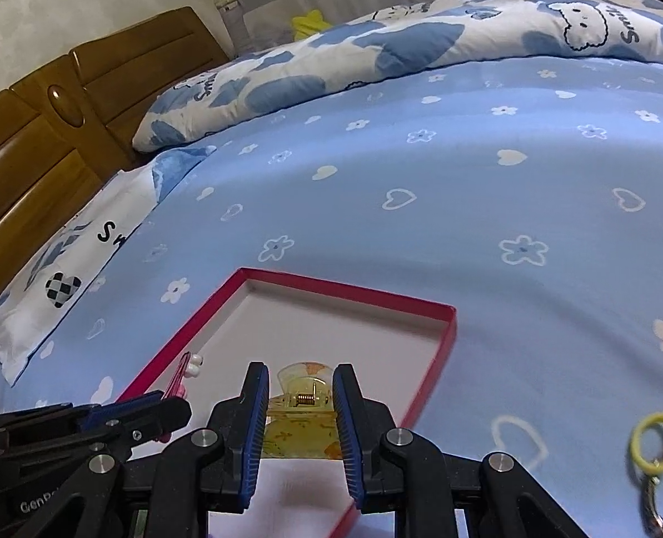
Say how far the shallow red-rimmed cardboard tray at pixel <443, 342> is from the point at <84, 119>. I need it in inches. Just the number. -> 47.2
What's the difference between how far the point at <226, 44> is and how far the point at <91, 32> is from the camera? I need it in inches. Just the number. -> 21.9
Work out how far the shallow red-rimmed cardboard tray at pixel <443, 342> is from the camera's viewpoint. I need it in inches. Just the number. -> 7.5
